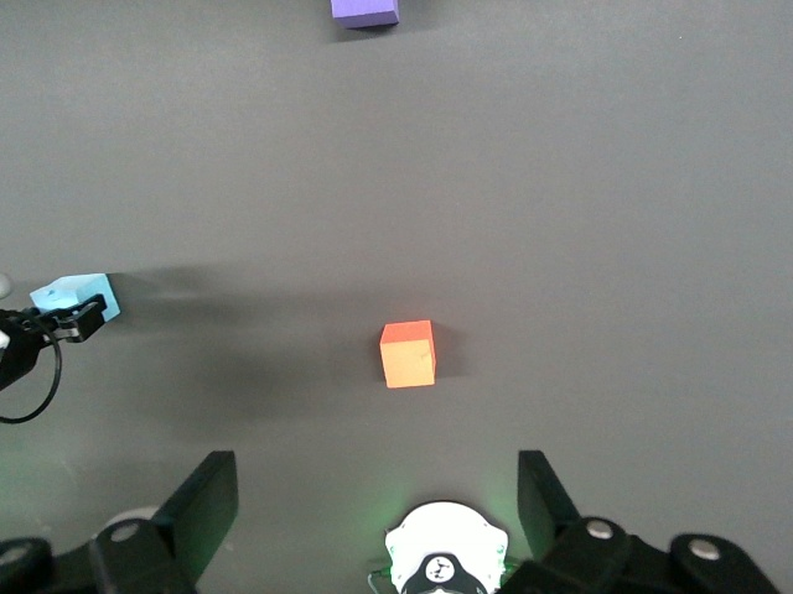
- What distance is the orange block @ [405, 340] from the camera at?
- Roughly 590mm from the viewpoint.
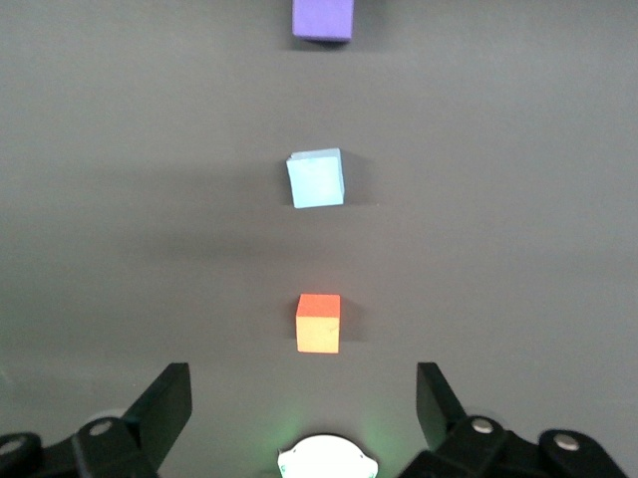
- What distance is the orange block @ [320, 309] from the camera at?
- Roughly 569mm from the viewpoint.
